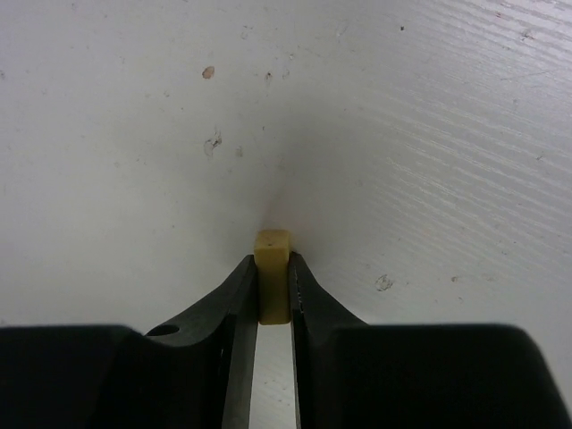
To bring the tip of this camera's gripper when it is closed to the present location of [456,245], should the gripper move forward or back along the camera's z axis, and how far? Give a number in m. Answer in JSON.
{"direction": "back", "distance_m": 0.018}

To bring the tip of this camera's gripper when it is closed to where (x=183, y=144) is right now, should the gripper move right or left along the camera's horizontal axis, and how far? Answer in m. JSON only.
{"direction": "left", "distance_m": 0.039}

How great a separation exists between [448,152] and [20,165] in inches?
7.81

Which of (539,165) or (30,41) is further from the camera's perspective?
(30,41)

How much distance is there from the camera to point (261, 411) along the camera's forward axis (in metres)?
0.18

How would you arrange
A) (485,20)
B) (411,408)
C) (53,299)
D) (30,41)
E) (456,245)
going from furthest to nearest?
(53,299) → (30,41) → (456,245) → (485,20) → (411,408)

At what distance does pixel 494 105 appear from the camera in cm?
11.4

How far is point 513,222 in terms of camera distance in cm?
12.4

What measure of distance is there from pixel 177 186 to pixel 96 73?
5.8 cm

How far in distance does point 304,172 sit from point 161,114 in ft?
0.21

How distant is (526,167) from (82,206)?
190 millimetres

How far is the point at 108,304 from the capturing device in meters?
0.19

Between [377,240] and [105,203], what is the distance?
12.7 cm

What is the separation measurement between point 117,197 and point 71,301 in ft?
0.25

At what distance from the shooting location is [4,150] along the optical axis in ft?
0.58

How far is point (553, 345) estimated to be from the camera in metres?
0.13

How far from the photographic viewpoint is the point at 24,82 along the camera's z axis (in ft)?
0.53

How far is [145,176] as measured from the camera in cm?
15.8

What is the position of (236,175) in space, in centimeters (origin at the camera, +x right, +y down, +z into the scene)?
(-2.1, -1.7, 14.6)

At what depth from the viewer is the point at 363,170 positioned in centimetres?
13.2

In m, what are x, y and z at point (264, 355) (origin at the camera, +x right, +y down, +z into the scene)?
(-0.011, 0.067, 0.171)

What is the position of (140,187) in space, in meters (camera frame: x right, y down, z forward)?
(-0.067, -0.014, 0.161)

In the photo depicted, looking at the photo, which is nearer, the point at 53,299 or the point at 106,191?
the point at 106,191

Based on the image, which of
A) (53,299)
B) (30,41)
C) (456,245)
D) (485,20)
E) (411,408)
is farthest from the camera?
(53,299)

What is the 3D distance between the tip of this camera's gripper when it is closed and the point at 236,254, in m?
0.02

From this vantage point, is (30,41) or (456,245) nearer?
(456,245)

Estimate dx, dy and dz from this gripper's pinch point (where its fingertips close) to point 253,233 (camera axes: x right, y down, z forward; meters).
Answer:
(-0.010, -0.012, 0.003)
